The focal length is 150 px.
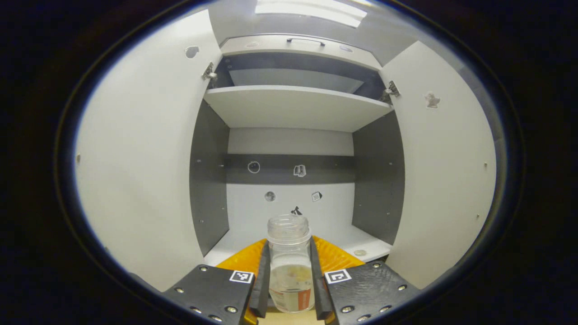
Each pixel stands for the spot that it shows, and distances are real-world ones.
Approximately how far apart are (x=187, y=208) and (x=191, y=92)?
0.247 metres

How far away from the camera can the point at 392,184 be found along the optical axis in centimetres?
32.9

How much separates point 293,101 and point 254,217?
464mm

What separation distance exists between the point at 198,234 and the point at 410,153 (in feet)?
1.750

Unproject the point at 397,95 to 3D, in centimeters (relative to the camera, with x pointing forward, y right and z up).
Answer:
(26.2, 29.3, 21.4)

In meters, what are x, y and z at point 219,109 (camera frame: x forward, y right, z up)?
(0.347, -0.197, 0.179)

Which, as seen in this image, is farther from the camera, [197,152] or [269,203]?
[269,203]

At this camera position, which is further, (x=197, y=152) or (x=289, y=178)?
(x=289, y=178)

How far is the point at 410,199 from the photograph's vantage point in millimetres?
247

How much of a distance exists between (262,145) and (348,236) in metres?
0.498

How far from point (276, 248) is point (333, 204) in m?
0.491

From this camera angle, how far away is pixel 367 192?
1.498 feet

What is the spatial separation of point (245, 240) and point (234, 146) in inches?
15.45

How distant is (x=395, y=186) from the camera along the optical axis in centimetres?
31.4

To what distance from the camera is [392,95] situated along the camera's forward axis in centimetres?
28.6

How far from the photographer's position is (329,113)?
0.399m

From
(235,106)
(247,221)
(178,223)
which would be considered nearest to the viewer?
(178,223)

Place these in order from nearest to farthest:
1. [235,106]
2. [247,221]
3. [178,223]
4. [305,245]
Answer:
[305,245] < [178,223] < [235,106] < [247,221]

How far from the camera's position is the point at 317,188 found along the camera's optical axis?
1.756 ft

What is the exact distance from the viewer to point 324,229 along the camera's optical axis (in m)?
0.524

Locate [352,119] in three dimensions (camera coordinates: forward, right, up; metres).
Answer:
(0.429, 0.213, 0.171)

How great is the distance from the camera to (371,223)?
40.2 cm

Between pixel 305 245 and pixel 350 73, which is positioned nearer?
pixel 305 245
